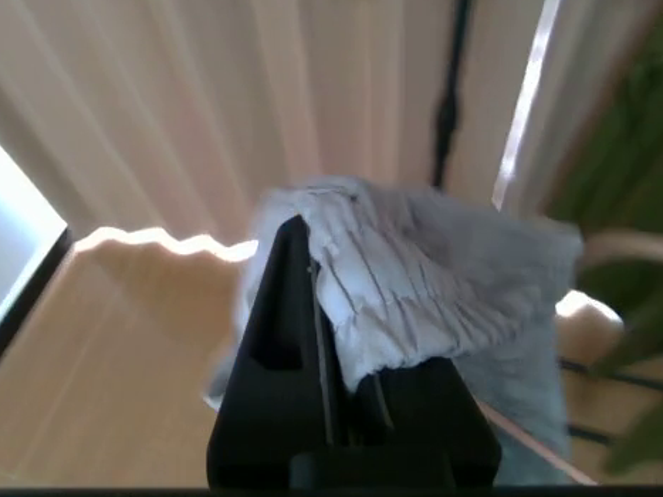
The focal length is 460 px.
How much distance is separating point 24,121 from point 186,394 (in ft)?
2.857

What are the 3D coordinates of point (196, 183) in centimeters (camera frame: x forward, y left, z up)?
(122.3, 37.0, 17.7)

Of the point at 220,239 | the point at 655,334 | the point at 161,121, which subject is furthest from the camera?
the point at 220,239

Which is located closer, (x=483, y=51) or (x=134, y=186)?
(x=483, y=51)

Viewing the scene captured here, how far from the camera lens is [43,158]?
1.297 meters

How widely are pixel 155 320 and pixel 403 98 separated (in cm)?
97.1

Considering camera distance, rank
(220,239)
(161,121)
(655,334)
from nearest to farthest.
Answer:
(655,334), (161,121), (220,239)

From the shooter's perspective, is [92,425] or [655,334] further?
[92,425]

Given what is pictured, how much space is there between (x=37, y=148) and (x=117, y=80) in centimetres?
49.0

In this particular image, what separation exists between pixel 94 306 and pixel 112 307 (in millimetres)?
70

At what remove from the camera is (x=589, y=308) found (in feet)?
4.070

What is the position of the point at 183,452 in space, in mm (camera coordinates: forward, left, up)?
(1146, 381, -523)

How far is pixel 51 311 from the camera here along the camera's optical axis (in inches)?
56.20

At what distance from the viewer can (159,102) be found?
100.4cm

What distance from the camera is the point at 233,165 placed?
1.119 metres

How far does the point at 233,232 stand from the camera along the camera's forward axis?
138.0 cm

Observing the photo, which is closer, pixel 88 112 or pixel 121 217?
pixel 88 112

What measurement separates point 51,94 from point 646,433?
1370 millimetres

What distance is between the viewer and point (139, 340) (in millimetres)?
1331

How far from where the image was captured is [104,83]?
99.1 centimetres

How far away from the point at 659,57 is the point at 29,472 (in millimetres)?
1582

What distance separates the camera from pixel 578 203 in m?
0.842

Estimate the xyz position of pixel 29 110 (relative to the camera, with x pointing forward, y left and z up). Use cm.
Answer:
(113.5, 79.8, 36.6)
